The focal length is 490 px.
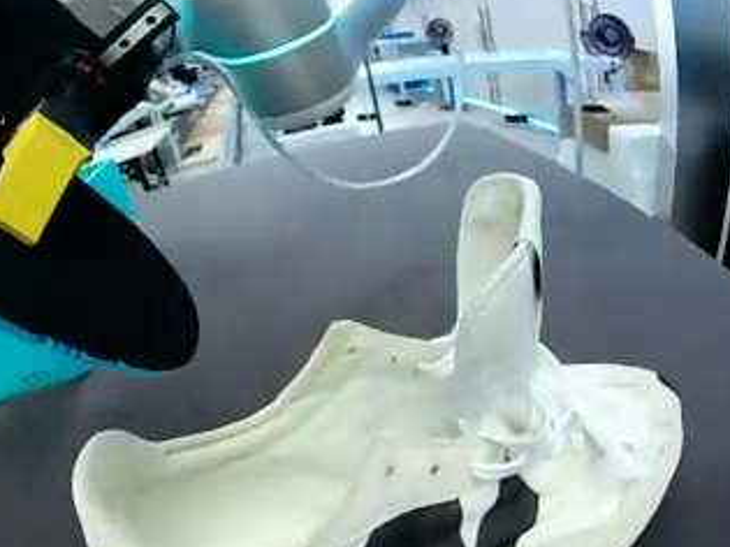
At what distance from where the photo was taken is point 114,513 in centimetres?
13.5

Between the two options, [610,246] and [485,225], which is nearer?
[485,225]

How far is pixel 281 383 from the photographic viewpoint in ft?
1.137

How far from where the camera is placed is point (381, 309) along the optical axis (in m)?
0.416

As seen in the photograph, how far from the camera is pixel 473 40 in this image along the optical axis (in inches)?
192.73

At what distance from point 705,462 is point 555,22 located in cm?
420.3

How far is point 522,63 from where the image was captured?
2.166m

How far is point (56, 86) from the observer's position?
166mm

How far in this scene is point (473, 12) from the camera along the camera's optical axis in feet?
15.244

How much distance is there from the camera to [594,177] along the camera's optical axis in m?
2.011

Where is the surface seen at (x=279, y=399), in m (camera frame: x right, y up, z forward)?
(-0.035, -0.051, 0.193)

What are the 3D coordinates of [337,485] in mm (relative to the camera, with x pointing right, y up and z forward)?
(-10, -86, 186)

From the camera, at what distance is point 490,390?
5.89 inches

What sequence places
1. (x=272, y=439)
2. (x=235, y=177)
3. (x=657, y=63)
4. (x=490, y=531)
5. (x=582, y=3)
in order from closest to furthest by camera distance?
(x=490, y=531) < (x=272, y=439) < (x=235, y=177) < (x=657, y=63) < (x=582, y=3)

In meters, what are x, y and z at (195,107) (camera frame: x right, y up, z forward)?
(-1.341, 1.440, 3.775)

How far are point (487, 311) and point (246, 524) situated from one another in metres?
0.124

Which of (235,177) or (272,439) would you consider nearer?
(272,439)

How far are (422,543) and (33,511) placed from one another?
0.283 m

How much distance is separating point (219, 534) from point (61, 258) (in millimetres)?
117

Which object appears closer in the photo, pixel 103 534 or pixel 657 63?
pixel 103 534

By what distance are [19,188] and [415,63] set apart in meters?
2.437

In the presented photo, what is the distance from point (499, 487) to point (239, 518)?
10.2cm

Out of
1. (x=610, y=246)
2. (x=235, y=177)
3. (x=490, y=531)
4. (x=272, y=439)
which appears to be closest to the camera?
(x=490, y=531)
